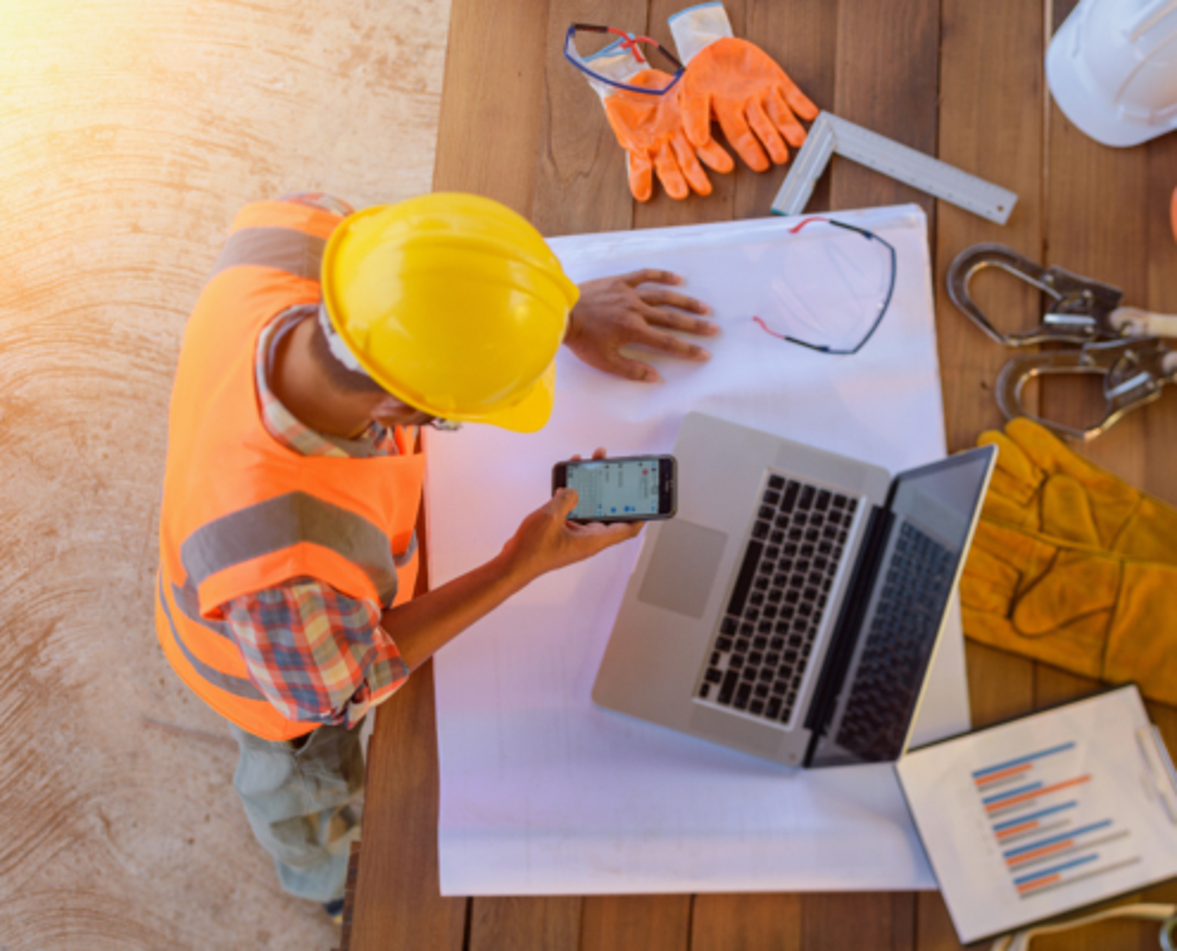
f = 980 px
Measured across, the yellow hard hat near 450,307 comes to 9 inches.
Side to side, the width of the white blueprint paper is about 26 inches.
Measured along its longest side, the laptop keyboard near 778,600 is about 11 inches.
